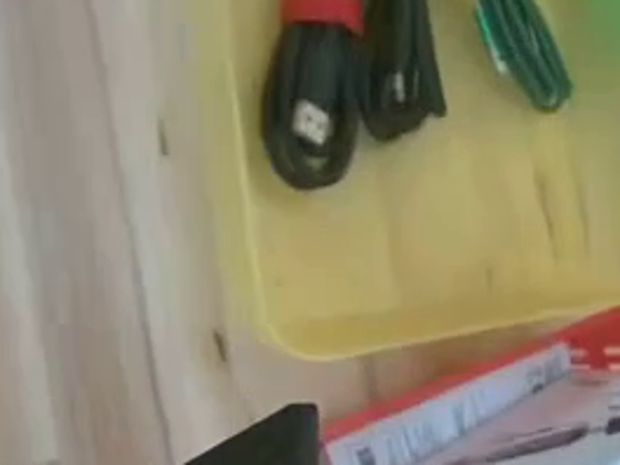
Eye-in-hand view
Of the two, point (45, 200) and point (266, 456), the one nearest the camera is point (266, 456).
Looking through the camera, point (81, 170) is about 28.4 cm away.
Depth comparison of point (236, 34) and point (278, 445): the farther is point (236, 34).
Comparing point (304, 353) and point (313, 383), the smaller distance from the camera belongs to point (304, 353).
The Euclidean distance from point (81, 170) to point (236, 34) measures 7.8 cm.
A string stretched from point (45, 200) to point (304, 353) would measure 11.0 cm.
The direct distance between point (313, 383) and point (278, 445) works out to 21.2 cm.
